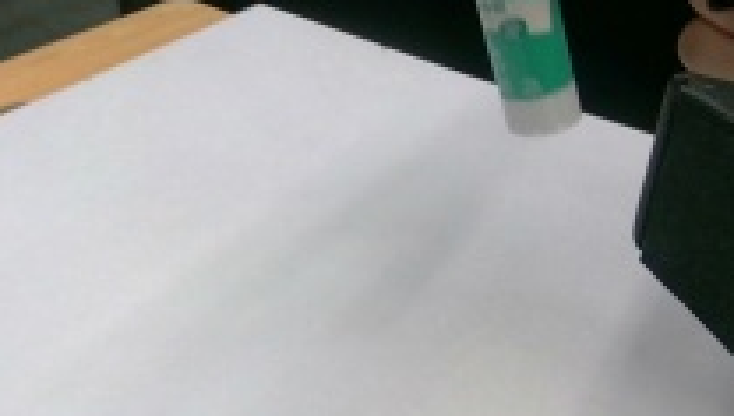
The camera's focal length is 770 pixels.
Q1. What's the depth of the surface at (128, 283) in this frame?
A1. 355 mm

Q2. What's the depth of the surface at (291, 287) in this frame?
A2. 371 mm

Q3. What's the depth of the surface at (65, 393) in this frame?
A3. 298 mm

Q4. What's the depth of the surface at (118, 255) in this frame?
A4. 369 mm

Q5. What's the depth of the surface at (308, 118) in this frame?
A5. 506 mm

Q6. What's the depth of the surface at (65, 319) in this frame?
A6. 330 mm

